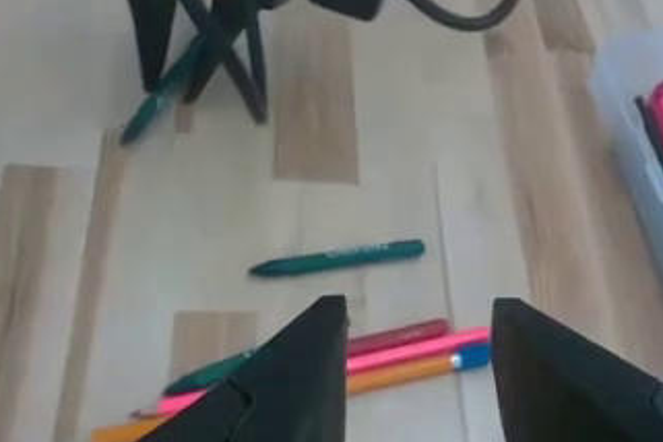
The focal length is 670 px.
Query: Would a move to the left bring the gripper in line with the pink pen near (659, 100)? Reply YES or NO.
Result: NO
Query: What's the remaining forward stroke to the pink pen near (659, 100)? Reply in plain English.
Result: Depth-wise, along the approach, the pink pen near (659, 100) lies in front of the fingers by 31.9 cm.
